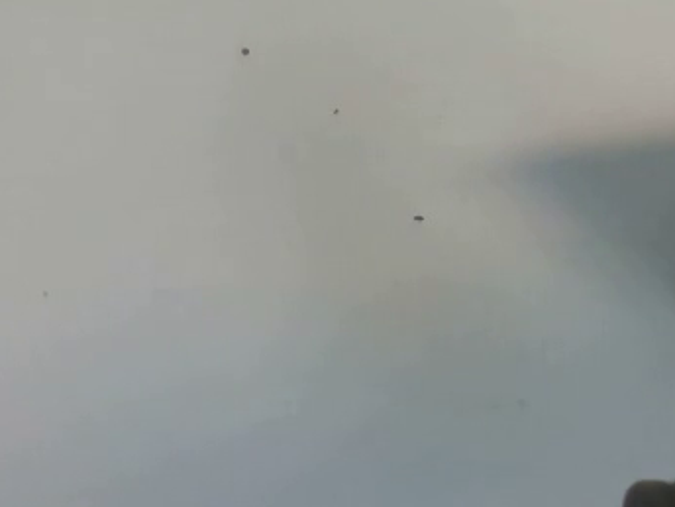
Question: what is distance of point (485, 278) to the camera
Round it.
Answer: 39 cm

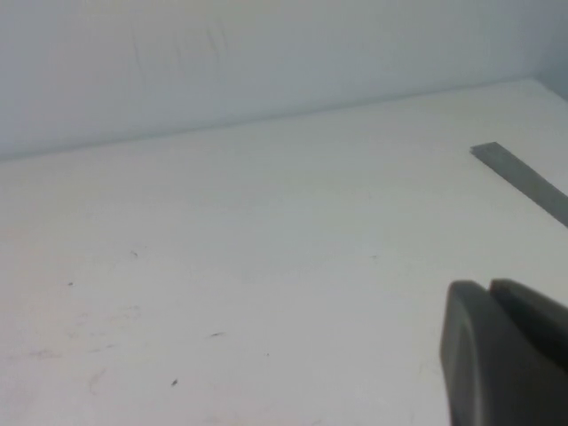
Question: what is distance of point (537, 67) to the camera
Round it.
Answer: 82 cm

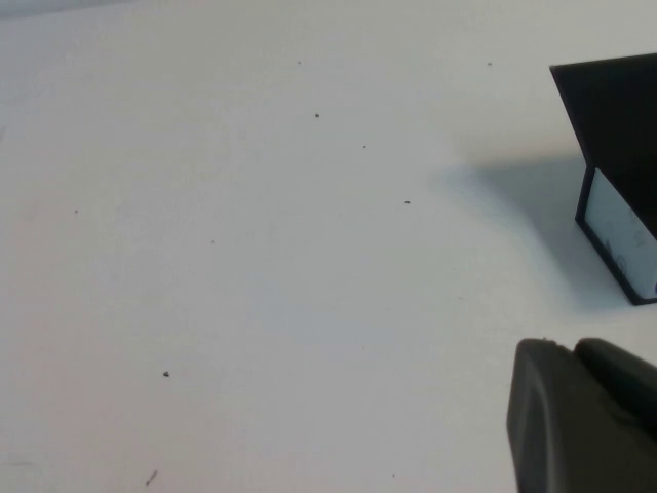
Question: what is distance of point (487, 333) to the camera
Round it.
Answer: 32 cm

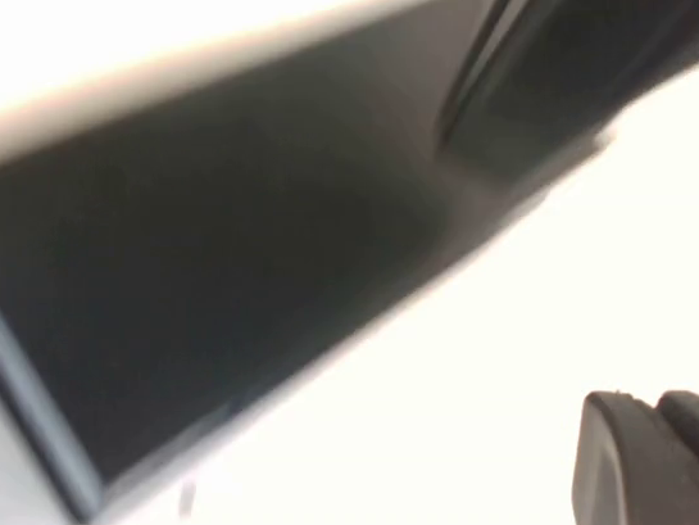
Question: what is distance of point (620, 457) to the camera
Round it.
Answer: 9 cm

